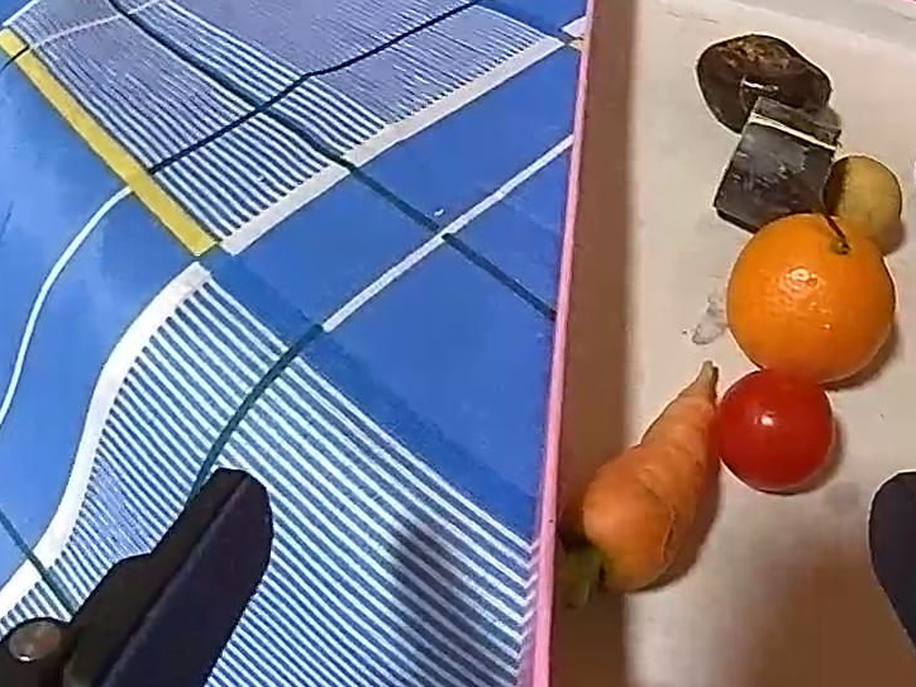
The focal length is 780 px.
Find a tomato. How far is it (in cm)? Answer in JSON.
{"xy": [774, 424], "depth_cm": 15.1}
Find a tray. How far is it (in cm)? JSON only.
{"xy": [774, 647], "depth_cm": 13.9}
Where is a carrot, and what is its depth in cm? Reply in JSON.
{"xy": [634, 516], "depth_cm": 13.2}
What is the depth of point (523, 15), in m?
0.292
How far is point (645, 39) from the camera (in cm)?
28.9
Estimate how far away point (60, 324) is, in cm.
17.8
